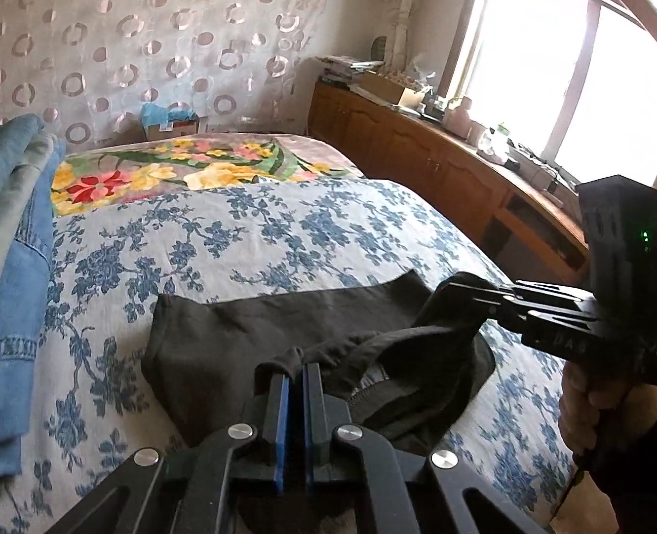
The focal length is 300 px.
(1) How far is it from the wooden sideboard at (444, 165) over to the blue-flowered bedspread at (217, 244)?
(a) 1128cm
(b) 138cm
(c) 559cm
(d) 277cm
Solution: b
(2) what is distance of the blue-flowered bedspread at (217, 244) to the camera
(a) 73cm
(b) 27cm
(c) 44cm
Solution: b
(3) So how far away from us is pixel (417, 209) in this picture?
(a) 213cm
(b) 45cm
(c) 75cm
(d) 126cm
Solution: b
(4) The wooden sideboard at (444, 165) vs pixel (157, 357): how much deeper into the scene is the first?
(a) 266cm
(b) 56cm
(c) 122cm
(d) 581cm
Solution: c
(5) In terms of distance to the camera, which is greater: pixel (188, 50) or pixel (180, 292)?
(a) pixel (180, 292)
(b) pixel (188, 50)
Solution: b
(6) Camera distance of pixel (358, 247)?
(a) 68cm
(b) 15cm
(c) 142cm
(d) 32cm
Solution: d
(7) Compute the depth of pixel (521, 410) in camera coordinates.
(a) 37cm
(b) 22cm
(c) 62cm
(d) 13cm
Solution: b
